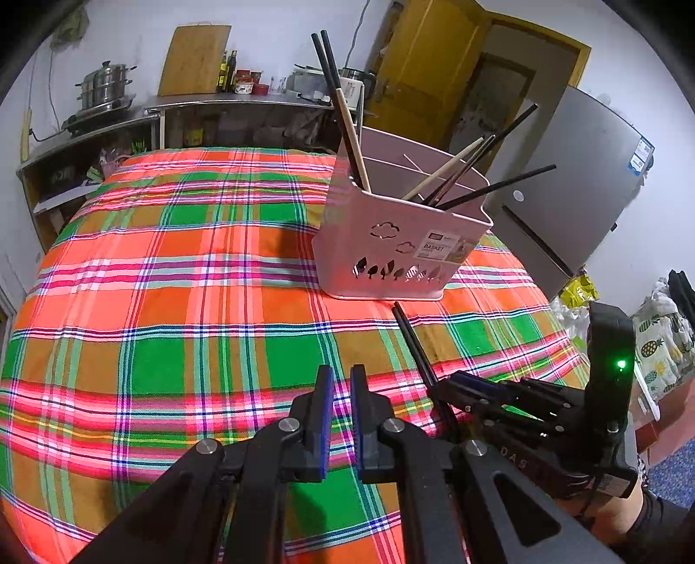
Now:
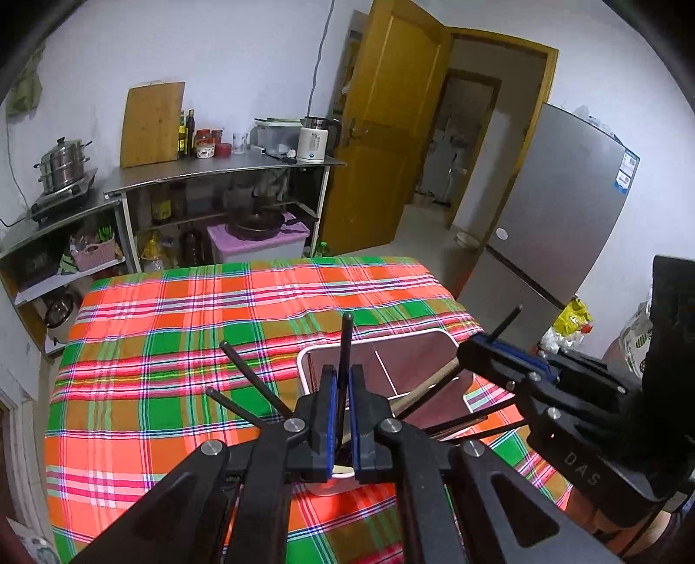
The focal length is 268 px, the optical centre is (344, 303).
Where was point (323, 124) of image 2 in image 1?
[359, 76]
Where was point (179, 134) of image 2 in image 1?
[219, 71]
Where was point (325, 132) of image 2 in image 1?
[360, 83]
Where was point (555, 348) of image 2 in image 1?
[560, 318]
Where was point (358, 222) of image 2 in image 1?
hidden
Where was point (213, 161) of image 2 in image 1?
[251, 97]
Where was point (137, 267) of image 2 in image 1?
hidden
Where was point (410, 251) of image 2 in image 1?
hidden
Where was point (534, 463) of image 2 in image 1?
[552, 352]
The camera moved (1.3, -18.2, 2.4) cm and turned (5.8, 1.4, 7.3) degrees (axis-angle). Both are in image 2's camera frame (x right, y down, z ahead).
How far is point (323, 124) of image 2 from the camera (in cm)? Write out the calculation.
In image 1: (359, 76)
Lens distortion: too large to triangulate
Depth by eye: about 110.2 cm
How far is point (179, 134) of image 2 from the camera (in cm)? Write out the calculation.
In image 1: (219, 71)
Lens distortion: too large to triangulate
Depth by eye: about 96.5 cm
